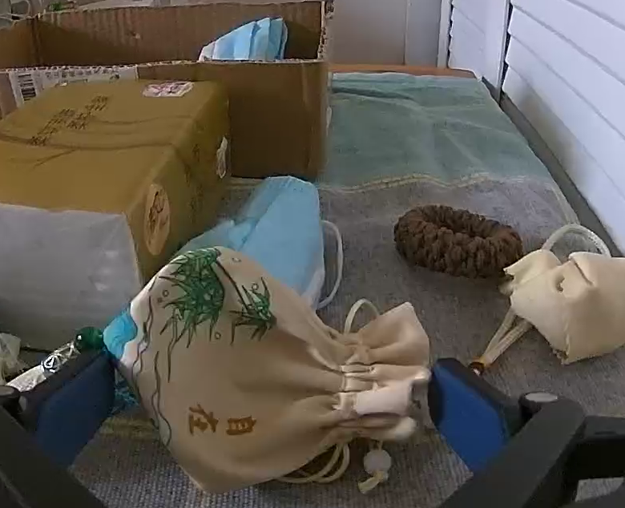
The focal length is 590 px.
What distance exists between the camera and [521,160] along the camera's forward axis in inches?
12.47

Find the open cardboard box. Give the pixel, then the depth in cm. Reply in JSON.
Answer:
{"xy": [278, 107], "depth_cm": 27.9}

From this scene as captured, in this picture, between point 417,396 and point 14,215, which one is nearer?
point 417,396

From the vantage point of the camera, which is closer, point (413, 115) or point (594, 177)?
point (594, 177)

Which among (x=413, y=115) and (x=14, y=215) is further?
(x=413, y=115)

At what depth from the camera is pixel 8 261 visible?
6.78 inches

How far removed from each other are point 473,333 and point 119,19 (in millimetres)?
330

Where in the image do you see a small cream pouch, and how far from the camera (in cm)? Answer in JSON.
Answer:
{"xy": [582, 300], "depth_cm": 17.3}

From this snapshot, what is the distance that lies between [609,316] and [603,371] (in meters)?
0.020

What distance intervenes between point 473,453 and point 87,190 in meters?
0.131

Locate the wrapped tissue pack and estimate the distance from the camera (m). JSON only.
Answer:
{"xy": [76, 187], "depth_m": 0.172}

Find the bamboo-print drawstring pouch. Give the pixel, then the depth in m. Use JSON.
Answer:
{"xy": [260, 363], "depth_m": 0.133}

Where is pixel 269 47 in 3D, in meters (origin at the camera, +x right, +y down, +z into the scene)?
(-0.025, -0.126, 0.350)

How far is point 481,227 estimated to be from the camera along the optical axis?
8.64 inches

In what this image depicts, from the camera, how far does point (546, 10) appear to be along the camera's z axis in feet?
1.150

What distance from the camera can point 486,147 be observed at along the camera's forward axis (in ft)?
1.075

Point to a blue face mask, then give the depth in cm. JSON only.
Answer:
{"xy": [284, 227], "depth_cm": 20.5}

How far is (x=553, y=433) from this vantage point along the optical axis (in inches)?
3.18

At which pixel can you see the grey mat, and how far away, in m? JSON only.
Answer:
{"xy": [453, 316], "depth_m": 0.205}

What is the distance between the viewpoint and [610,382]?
7.05 inches

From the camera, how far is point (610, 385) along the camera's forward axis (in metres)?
0.177

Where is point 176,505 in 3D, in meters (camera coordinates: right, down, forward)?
(-0.035, 0.068, 0.147)

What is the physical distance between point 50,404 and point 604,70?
0.292 metres
